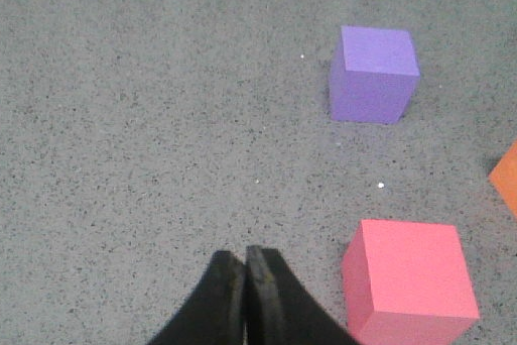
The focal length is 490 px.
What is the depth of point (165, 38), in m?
0.501
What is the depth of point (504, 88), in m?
0.487
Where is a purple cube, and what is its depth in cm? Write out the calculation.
Position in the image: (374, 77)
Opposite edges: (371, 121), (377, 29)
Size in the image = √((377 − 371)² + (121 − 29)²) = 92 px
True size ≈ 8.0 cm
Depth = focal length × true size / size in the image = 490 × 8.0 / 92 = 42.6 cm
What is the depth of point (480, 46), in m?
0.524
